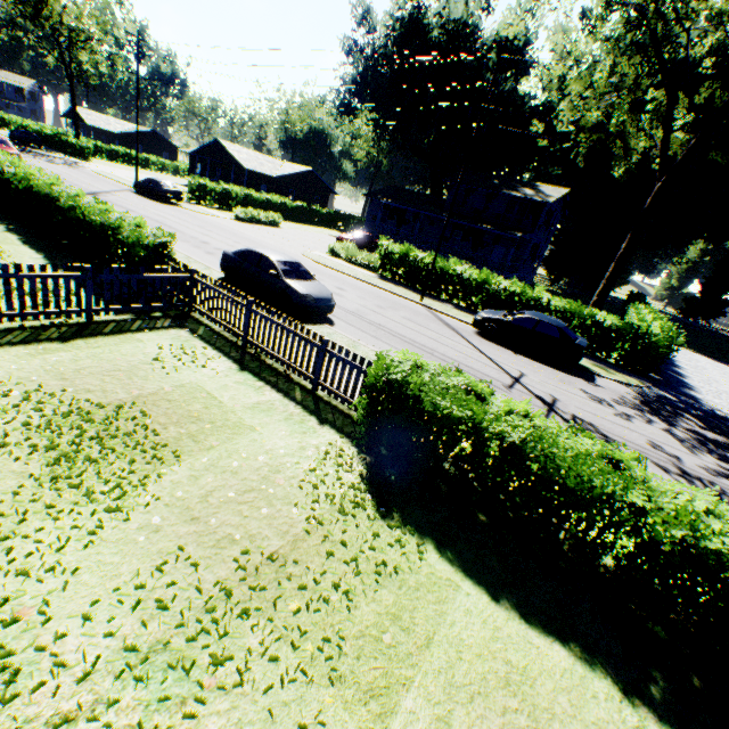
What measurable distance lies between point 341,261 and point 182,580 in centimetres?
2412

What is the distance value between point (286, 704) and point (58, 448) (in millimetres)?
4309

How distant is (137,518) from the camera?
4.38 meters

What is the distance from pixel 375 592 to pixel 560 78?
72.3m

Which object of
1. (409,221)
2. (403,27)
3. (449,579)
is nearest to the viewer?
(449,579)

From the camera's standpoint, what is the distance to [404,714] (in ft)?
10.9

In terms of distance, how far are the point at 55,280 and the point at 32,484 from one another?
531 centimetres

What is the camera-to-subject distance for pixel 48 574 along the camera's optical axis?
361cm

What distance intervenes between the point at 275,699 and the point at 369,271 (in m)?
23.9

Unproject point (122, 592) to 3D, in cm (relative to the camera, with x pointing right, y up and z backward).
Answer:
(-237, -224, -357)

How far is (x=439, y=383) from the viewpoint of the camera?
586 centimetres

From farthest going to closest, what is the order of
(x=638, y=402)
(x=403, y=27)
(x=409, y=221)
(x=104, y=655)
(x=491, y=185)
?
(x=403, y=27)
(x=409, y=221)
(x=491, y=185)
(x=638, y=402)
(x=104, y=655)

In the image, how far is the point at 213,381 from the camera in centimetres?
759

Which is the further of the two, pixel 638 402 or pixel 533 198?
pixel 533 198

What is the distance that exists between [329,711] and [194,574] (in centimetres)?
189

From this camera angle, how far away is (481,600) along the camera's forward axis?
15.0 ft

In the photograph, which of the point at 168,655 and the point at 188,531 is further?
the point at 188,531

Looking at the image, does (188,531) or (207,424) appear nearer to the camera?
(188,531)

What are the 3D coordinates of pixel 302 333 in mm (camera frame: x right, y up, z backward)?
(-1402, 708, -8234)

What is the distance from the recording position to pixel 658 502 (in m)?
4.59

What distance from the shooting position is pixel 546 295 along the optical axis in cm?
1947

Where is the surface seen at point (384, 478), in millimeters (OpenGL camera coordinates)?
(336, -1929, -6141)

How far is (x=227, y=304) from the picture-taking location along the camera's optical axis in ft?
31.5
